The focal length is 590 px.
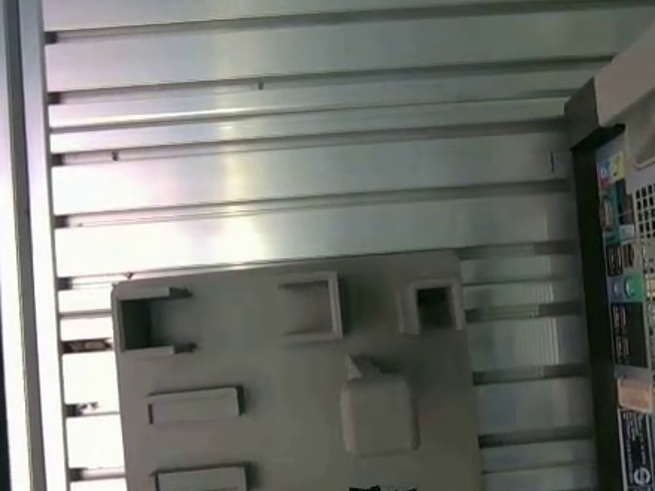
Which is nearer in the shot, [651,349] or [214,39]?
[651,349]

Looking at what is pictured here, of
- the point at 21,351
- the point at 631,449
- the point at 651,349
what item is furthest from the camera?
the point at 21,351

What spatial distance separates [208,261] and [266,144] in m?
0.084

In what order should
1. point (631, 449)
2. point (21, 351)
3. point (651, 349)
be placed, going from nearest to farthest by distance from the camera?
point (651, 349), point (631, 449), point (21, 351)

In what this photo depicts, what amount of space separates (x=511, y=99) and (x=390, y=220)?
0.112m

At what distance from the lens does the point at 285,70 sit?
1.273 feet

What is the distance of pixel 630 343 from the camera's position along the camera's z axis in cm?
32.6

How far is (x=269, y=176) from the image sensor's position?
1.247ft

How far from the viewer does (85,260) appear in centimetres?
37.5

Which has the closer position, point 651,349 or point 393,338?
point 651,349

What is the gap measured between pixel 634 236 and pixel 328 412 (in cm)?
20.3

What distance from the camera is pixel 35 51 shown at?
15.29 inches

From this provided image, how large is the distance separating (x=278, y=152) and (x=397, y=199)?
81 mm

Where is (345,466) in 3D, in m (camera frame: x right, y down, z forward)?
(0.011, 0.135, 0.352)

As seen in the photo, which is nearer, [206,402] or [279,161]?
[206,402]

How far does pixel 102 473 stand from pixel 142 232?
0.153m

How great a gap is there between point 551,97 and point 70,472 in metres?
0.387

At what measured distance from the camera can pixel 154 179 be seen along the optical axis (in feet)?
1.249

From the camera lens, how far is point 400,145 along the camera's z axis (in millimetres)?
381

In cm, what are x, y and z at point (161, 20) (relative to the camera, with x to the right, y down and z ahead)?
(-10.6, -14.4, 39.2)

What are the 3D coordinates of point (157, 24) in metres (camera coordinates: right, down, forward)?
(-0.109, -0.141, 0.392)

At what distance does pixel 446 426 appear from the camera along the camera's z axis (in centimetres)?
35.5

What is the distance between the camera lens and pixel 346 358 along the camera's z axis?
358mm
